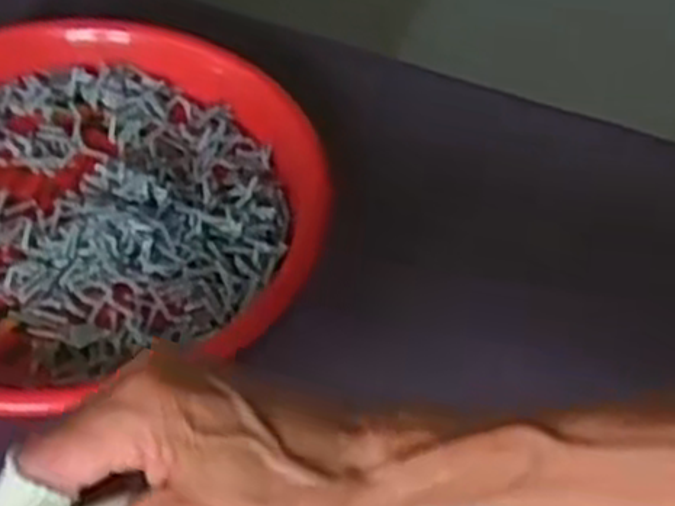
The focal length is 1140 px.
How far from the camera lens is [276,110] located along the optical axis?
554mm

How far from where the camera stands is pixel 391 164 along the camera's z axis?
630mm

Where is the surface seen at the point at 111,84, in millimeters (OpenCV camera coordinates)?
(-115, -86, 578)

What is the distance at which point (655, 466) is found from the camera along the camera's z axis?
347 mm

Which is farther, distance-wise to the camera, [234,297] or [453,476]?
[234,297]

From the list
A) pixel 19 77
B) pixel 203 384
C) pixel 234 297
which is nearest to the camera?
pixel 203 384

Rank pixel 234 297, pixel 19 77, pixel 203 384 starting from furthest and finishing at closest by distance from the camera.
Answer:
1. pixel 19 77
2. pixel 234 297
3. pixel 203 384

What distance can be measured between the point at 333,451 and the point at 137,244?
0.198 m

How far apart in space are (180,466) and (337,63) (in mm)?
347

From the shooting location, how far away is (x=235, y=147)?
0.556 m

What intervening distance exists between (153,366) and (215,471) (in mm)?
35

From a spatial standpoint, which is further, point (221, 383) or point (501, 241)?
point (501, 241)

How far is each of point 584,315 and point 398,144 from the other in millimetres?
134

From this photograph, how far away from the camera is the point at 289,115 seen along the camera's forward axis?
55.1 cm

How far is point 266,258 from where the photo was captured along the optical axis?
49.9 cm

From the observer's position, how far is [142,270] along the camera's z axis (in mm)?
491

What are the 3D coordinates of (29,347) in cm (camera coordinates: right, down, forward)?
(-12.9, 3.9, 46.8)

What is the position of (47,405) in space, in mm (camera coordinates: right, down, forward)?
(-110, 58, 424)

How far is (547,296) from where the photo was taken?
61.0 cm

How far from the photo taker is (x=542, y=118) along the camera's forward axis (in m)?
0.591

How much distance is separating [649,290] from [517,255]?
0.228 feet

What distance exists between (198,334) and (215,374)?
0.149 m

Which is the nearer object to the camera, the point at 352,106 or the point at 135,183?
the point at 135,183
